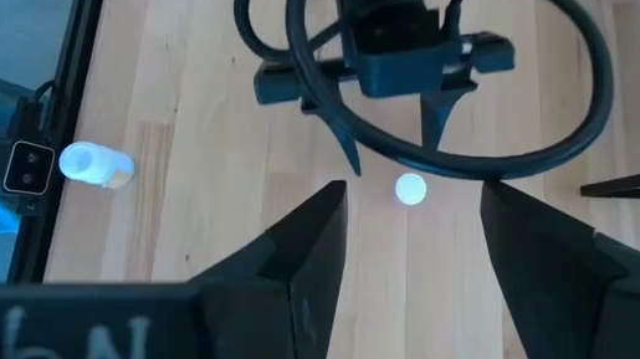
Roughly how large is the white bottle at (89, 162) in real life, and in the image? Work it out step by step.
True size ≈ 6.3 cm
Opposite edges: (61, 156), (132, 173)
Size in the image = √((132 - 61)² + (173 - 156)²) = 73 px
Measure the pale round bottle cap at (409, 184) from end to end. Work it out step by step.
True size ≈ 2.7 cm
Opposite edges: (404, 174), (418, 203)
Size in the image = √((418 - 404)² + (203 - 174)²) = 32 px
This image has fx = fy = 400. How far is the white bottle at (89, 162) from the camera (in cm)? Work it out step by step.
Depth = focal length · true size / size in the image = 400 · 6.3 / 73 = 34.5 cm
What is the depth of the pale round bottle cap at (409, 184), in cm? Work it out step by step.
Depth = focal length · true size / size in the image = 400 · 2.7 / 32 = 33.8 cm
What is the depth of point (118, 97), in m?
0.41
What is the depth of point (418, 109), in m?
0.42
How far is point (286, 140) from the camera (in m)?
0.41
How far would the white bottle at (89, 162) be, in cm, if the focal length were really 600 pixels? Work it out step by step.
Depth = focal length · true size / size in the image = 600 · 6.3 / 73 = 51.8 cm
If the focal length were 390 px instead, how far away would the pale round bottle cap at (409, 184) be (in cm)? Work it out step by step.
Depth = focal length · true size / size in the image = 390 · 2.7 / 32 = 32.9 cm
